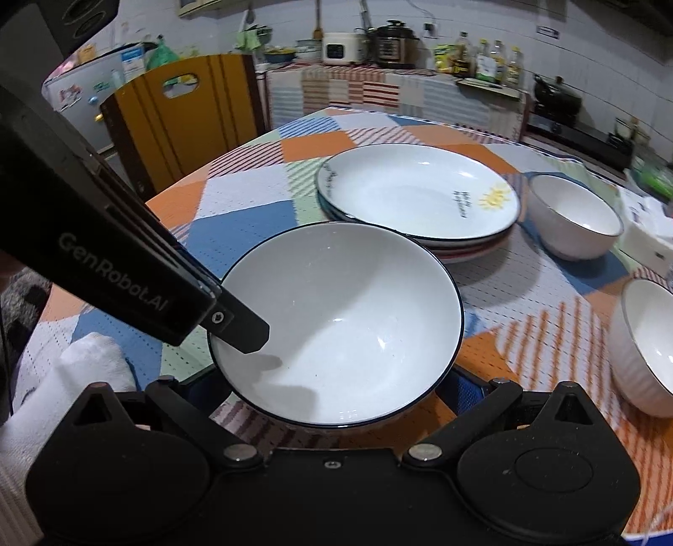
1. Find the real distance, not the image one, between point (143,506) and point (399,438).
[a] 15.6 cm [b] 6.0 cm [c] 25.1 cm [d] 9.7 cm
a
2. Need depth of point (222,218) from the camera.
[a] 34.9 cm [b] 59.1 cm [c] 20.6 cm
a
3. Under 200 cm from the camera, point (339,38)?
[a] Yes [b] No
a
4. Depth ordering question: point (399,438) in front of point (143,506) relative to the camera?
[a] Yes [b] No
b
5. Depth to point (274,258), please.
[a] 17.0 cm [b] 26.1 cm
a
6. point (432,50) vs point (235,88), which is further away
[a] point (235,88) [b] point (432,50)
b
